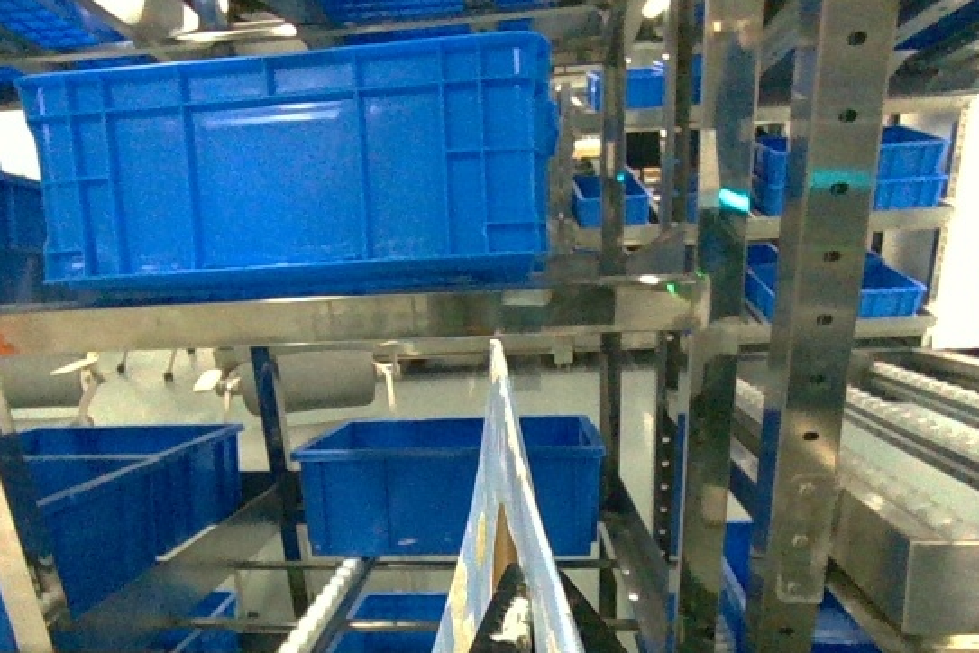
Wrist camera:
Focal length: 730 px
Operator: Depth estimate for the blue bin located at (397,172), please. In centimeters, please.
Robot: Approximately 54.6 centimeters
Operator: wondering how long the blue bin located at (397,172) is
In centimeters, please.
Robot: Approximately 40.4 centimeters
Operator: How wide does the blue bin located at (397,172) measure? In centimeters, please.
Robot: Approximately 17.6 centimeters
